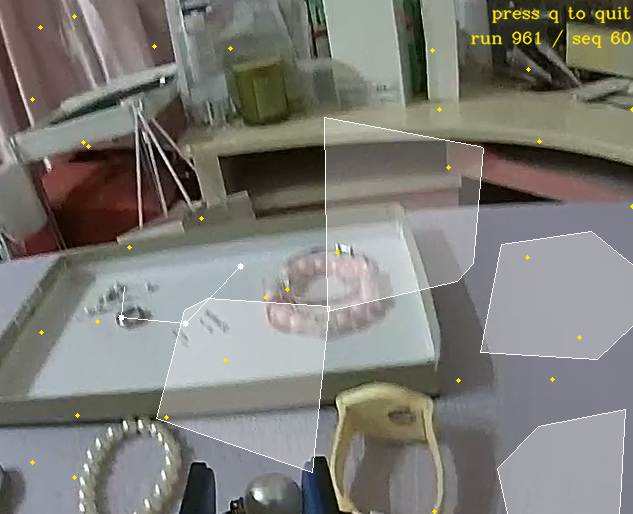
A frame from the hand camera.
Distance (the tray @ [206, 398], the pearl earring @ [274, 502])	184 millimetres.
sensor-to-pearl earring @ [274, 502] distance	114 millimetres.
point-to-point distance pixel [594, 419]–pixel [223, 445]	200 millimetres.
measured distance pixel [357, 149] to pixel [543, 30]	443 millimetres.
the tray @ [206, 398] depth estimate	290 millimetres.
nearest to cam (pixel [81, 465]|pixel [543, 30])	Pixel [81, 465].
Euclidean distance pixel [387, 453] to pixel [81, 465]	170 millimetres.
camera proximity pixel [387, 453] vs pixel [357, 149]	Pixel [387, 453].
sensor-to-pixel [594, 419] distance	259 millimetres.
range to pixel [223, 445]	281 millimetres.
